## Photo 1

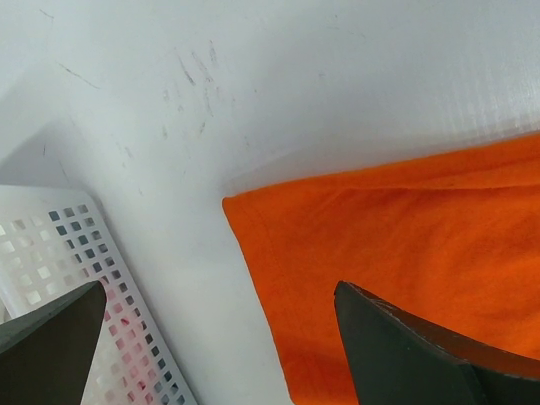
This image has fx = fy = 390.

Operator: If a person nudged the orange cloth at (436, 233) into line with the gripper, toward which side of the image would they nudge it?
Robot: left
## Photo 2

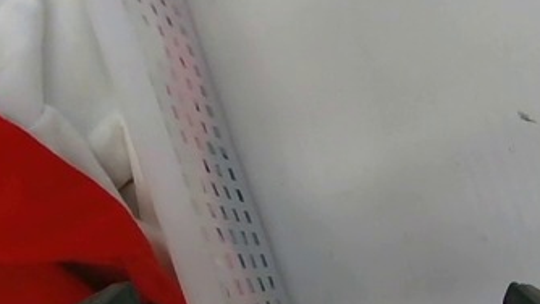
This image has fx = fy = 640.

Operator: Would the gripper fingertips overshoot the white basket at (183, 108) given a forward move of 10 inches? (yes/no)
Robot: yes
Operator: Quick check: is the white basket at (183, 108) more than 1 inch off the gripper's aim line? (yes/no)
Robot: yes
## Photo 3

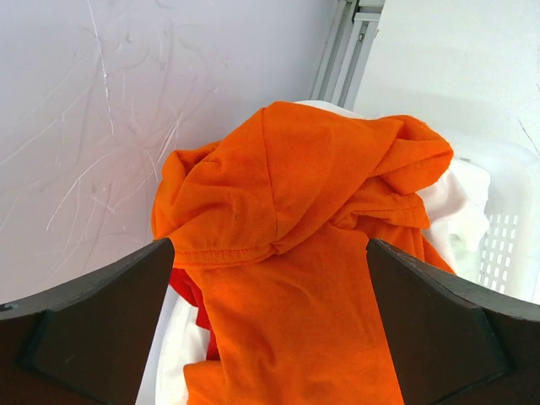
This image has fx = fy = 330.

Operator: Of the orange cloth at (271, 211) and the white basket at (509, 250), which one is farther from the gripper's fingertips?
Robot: white basket
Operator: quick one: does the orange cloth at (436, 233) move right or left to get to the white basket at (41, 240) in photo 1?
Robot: left
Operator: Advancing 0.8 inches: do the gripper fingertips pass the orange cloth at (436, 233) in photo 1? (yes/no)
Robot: no
